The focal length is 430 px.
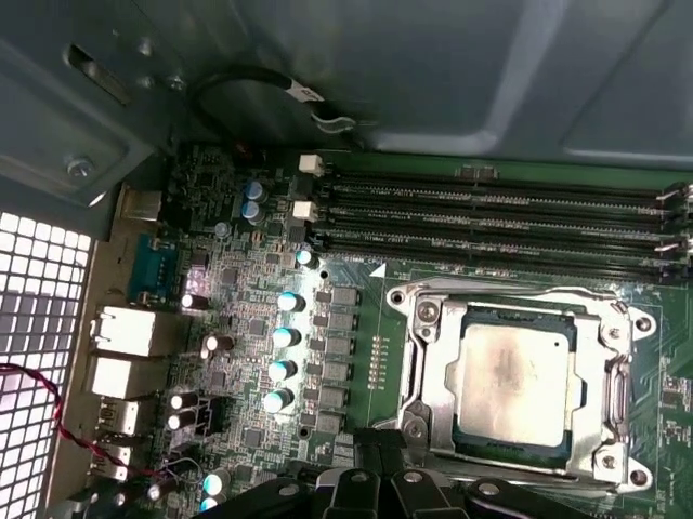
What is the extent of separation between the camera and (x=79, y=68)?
0.379 feet

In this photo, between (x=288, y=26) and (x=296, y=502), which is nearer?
(x=296, y=502)

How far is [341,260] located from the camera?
0.18m

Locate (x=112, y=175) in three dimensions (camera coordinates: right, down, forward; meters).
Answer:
(-0.081, -0.031, 0.147)

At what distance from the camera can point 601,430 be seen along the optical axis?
15.4 cm

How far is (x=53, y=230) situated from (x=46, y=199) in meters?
0.01

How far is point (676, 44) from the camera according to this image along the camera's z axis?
0.11m

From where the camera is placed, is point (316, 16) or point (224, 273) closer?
point (316, 16)

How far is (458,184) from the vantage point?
0.18 meters

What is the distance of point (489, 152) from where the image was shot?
0.18 metres

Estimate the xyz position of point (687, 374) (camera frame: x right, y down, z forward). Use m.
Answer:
(0.128, 0.041, 0.158)

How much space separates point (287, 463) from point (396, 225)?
10.9 centimetres

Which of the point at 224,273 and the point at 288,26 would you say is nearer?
the point at 288,26

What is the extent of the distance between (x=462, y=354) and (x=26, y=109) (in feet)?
0.52

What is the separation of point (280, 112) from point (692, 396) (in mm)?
189

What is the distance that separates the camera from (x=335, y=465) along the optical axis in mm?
173

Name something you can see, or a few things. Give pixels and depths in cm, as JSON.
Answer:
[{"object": "small flat cpu", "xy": [512, 369], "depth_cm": 16.1}, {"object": "thin silver metal cpu cover", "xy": [429, 373], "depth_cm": 16.7}]

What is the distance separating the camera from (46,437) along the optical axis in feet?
0.49
